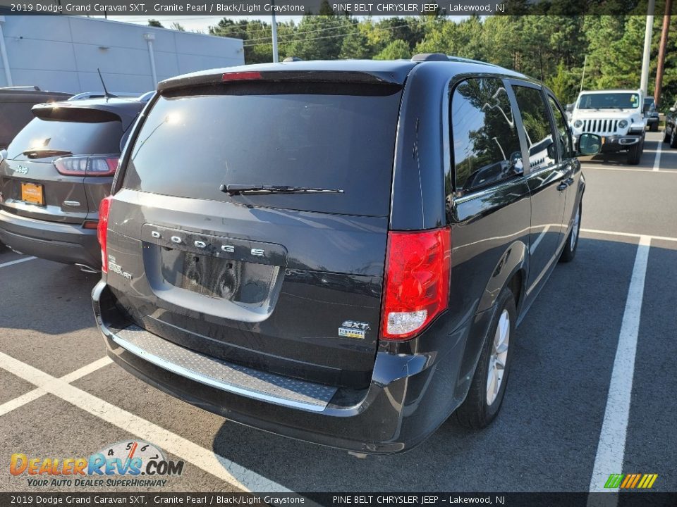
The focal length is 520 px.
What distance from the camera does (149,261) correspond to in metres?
2.44

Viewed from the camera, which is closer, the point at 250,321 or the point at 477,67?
the point at 250,321

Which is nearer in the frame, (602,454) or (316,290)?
(316,290)

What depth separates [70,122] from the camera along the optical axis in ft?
15.4

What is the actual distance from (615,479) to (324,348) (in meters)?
1.61

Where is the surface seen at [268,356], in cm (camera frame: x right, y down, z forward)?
(-30, 43, 220)

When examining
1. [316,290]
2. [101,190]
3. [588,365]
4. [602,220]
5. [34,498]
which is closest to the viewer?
[316,290]

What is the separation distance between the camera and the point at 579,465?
8.51ft

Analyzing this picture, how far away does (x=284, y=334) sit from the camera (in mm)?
2123

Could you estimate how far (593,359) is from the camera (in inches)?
144

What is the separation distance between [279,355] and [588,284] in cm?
401

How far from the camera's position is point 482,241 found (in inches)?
93.6

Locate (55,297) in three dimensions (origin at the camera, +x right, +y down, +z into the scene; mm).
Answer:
(-2625, 409, 4848)

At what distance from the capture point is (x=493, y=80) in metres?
2.87

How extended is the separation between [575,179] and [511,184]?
2.42m

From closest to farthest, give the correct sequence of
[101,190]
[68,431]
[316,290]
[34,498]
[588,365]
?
[316,290] < [34,498] < [68,431] < [588,365] < [101,190]

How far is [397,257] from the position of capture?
194cm

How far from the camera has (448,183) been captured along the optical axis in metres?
2.09

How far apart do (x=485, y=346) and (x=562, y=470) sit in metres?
0.72

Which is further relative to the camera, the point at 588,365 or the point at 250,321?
the point at 588,365

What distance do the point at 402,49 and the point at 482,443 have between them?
253 ft

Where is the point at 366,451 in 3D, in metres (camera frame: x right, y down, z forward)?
(0.11, 0.78, 2.04)

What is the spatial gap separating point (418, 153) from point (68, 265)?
200 inches
